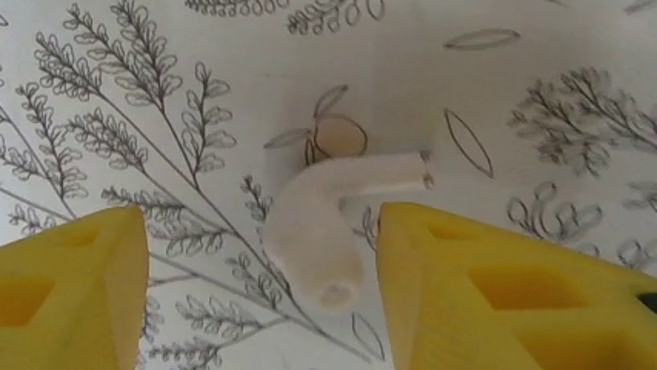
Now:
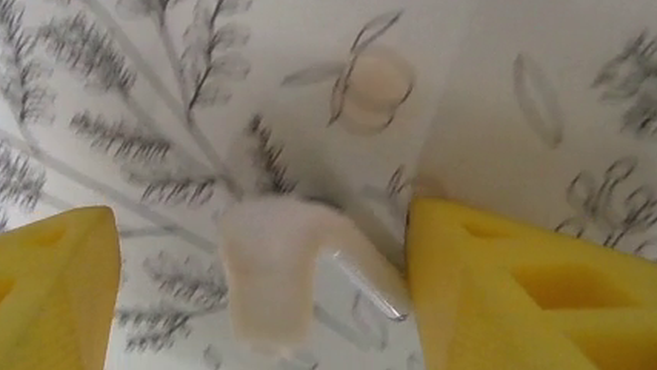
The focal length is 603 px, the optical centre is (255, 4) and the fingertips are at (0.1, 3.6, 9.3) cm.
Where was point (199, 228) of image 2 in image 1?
[216, 272]
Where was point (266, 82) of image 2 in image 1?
[251, 148]
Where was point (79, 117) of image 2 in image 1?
[107, 190]
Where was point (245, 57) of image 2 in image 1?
[231, 131]
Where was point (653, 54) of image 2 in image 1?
[549, 98]
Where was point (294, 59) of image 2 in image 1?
[270, 128]
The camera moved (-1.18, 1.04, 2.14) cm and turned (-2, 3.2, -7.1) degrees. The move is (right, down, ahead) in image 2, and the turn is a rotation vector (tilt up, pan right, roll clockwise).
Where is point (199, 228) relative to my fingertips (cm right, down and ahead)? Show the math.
In image 1: (216, 272)
Lens distortion: small
Without the rotation = (216, 272) rotated by (2, -3.2, 7.1) degrees = (152, 240)
Shift in x = 152 - 199 = -47 px
Pixels from centre = 152 - 255 = -103 px
Depth = (focal length * move right - pixels from centre * move ahead) / shift = (603 * (-1.18) - (-103) * 2.14) / (-47) = (-711.54 - (-220.42)) / (-47) = -491.12 / (-47) = 10.4 cm
Right of the camera = (x - centre x) * depth / focal length = (199 - 255) * 10.4 / 603 = -1.0 cm
Down from the camera = (y - centre y) * depth / focal length = (228 - 4) * 10.4 / 603 = 3.9 cm
From the fingertips = (right, down, depth) - fingertips = (-1.0, 3.9, 10.4) - (0.1, 3.6, 9.3) = (-1.1, 0.3, 1.1) cm
Between the fingers? maybe
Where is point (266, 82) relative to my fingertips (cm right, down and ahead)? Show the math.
In image 1: (251, 148)
Lens distortion: small
Without the rotation = (251, 148) rotated by (2, -3.2, 7.1) degrees = (201, 123)
Shift in x = 201 - 266 = -65 px
Pixels from centre = 201 - 255 = -54 px
Depth = (focal length * move right - pixels from centre * move ahead) / shift = (603 * (-1.18) - (-54) * 2.14) / (-65) = (-711.54 - (-115.56)) / (-65) = -595.98 / (-65) = 9.2 cm
Right of the camera = (x - centre x) * depth / focal length = (266 - 255) * 9.2 / 603 = 0.2 cm
Down from the camera = (y - centre y) * depth / focal length = (82 - 4) * 9.2 / 603 = 1.2 cm
From the fingertips = (right, down, depth) - fingertips = (0.2, 1.2, 9.2) - (0.1, 3.6, 9.3) = (0.1, -2.4, -0.1) cm
Between the fingers? no
